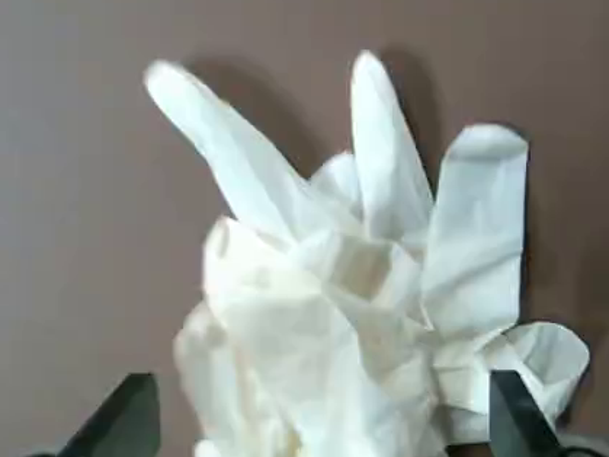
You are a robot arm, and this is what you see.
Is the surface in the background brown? Yes, it's brown.
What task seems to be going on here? Picking up disposable gloves
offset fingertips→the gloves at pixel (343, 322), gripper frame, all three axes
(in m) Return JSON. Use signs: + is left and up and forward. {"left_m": -0.004, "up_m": 0.016, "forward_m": 0.000}
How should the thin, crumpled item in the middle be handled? Pinch a bunched fold gently and lift slowly so the thin material doesn't tear.
